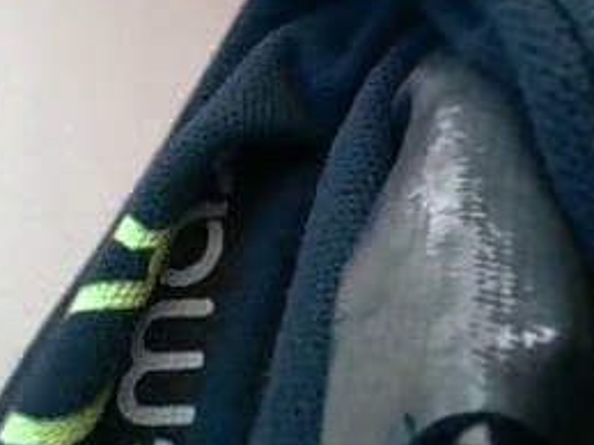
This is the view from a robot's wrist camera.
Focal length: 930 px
Operator: Compare the depth of the surface at <546, 81> and the surface at <184, 317>. Which is farther?
Robot: surface at <184, 317>
Operator: Could you check which is nearer to the camera, the surface at <377, 102> or the surface at <517, 86>?
Robot: surface at <517, 86>
Operator: In three-dimensional space, how far apart are the surface at <517, 86> and the surface at <347, 150>? Use meters.
Robot: 0.026
Operator: How far from the surface at <51, 377> is the surface at <184, 317>? Use meters.
Robot: 0.014
Operator: How far away from the viewer does the surface at <372, 51> sit? Use meters.
Robot: 0.093
Operator: How far does the camera sit from the surface at <51, 377>? Use meters.
Robot: 0.098
Operator: Along the viewing direction, how far away is the surface at <347, 150>? Use meters.
Robot: 0.088
